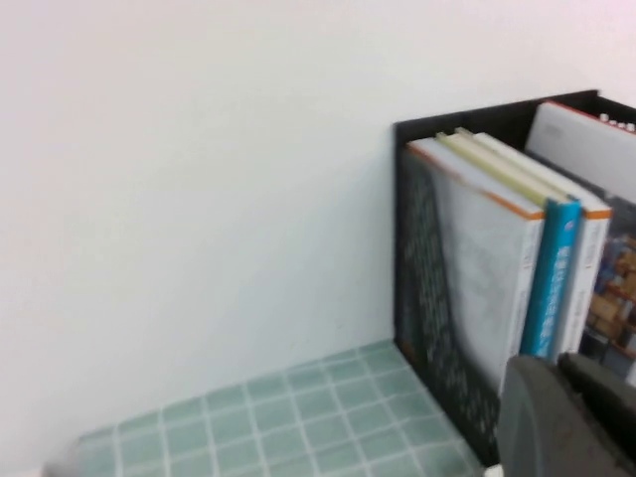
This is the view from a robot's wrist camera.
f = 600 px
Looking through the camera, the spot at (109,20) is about 48.7 centimetres away.
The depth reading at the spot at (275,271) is 66.9 centimetres.
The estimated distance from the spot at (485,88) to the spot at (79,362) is 51.1 centimetres.
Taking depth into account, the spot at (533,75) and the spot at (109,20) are 41.8 centimetres apart.
